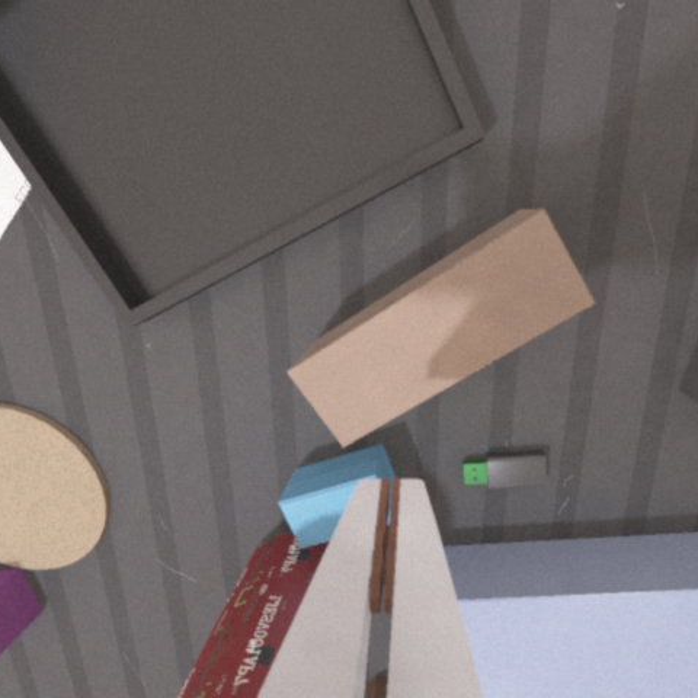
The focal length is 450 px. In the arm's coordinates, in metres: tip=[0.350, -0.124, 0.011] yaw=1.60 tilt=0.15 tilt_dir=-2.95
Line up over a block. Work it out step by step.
Block: at (442, 326)
Going straight down, the gripper lands at: (407, 380)
Offset right in the image: about 0.017 m
Offset up in the image: about 0.040 m
Image right, in the arm's axes = (cos(yaw), sin(yaw)) = (cos(1.60), sin(1.60)) = (-0.029, 1.000)
Image up, in the arm's axes = (-sin(yaw), cos(yaw)) = (-1.000, -0.029)
Move = offset right * image right + offset up * image up = 0.017 * (-0.029, 1.000) + 0.040 * (-1.000, -0.029) = (-0.040, 0.016) m
Target = tip + move = (0.350, -0.124) + (-0.040, 0.016) = (0.310, -0.108) m
Length of the move = sqrt((-0.040)^2 + 0.016^2) = 0.043 m
Lined up already (within 0.02 m)? 0.043 >= 0.02, so no
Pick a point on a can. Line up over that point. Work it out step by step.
Can: at (255, 620)
Going straight down, the gripper lands at: (407, 380)
Offset right in the image: about -0.065 m
Offset up in the image: about -0.087 m
Image right, in the arm's axes = (cos(yaw), sin(yaw)) = (cos(1.60), sin(1.60)) = (-0.029, 1.000)
Image up, in the arm's axes = (-sin(yaw), cos(yaw)) = (-1.000, -0.029)
Move = offset right * image right + offset up * image up = -0.065 * (-0.029, 1.000) + (-0.087) * (-1.000, -0.029) = (0.089, -0.062) m
Target = tip + move = (0.350, -0.124) + (0.089, -0.062) = (0.439, -0.186) m
Length of the move = sqrt(0.089^2 + (-0.062)^2) = 0.108 m
Lined up already (within 0.02 m)? 0.108 >= 0.02, so no
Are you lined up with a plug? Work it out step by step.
Plug: at (506, 470)
Going straight down, the gripper lands at: (407, 380)
Offset right in the image: about 0.050 m
Offset up in the image: about -0.045 m
Image right, in the arm's axes = (cos(yaw), sin(yaw)) = (cos(1.60), sin(1.60)) = (-0.029, 1.000)
Image up, in the arm's axes = (-sin(yaw), cos(yaw)) = (-1.000, -0.029)
Move = offset right * image right + offset up * image up = 0.050 * (-0.029, 1.000) + (-0.045) * (-1.000, -0.029) = (0.044, 0.051) m
Target = tip + move = (0.350, -0.124) + (0.044, 0.051) = (0.394, -0.073) m
Length of the move = sqrt(0.044^2 + 0.051^2) = 0.067 m
Lined up (within 0.02 m)? 0.067 >= 0.02, so no
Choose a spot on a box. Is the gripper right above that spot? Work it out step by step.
Box: at (617, 617)
Going straight down, the gripper lands at: (407, 380)
Offset right in the image: about 0.099 m
Offset up in the image: about -0.105 m
Image right, in the arm's axes = (cos(yaw), sin(yaw)) = (cos(1.60), sin(1.60)) = (-0.029, 1.000)
Image up, in the arm's axes = (-sin(yaw), cos(yaw)) = (-1.000, -0.029)
Move = offset right * image right + offset up * image up = 0.099 * (-0.029, 1.000) + (-0.105) * (-1.000, -0.029) = (0.102, 0.102) m
Target = tip + move = (0.350, -0.124) + (0.102, 0.102) = (0.452, -0.022) m
Length of the move = sqrt(0.102^2 + 0.102^2) = 0.144 m
Lined up (within 0.02 m)? 0.144 >= 0.02, so no
